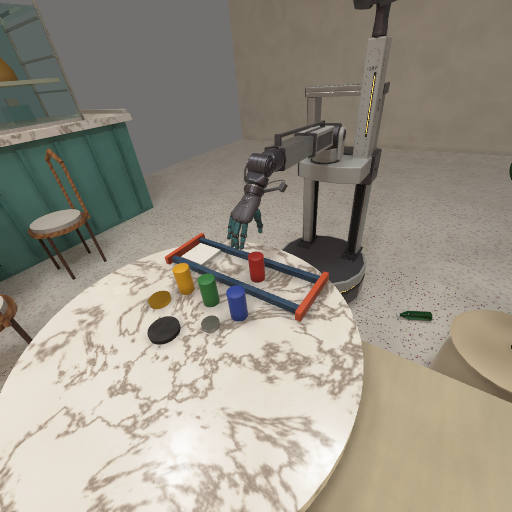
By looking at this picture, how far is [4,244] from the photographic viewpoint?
2356 millimetres

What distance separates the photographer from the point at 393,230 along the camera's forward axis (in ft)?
8.454

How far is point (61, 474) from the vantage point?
0.529 m

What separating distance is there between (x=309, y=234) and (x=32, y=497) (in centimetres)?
183.4

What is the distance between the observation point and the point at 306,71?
5008 millimetres

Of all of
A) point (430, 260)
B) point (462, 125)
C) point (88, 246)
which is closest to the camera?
point (430, 260)

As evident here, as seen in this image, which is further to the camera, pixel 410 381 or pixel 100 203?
pixel 100 203

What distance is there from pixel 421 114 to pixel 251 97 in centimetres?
345.3

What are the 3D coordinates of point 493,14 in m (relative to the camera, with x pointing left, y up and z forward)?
(-3.107, 3.159, 3.436)

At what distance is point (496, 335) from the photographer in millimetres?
1128

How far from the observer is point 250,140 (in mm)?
6407

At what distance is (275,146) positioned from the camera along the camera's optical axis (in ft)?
2.865

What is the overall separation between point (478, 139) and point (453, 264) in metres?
3.397

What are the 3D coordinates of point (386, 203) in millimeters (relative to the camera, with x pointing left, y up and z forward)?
(-1522, 612, 3063)

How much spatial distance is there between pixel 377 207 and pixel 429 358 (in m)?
1.946

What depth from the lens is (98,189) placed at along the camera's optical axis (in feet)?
9.466

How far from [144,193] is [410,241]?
306.6 cm

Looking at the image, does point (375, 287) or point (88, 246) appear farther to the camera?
point (88, 246)

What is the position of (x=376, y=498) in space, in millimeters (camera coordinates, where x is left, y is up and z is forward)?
(-246, -495, 536)

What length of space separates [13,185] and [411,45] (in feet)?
17.966

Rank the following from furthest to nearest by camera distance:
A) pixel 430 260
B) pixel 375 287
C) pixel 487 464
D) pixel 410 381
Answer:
pixel 430 260 → pixel 375 287 → pixel 410 381 → pixel 487 464

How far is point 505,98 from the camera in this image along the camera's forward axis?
375.7cm

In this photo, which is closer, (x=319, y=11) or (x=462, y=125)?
(x=462, y=125)
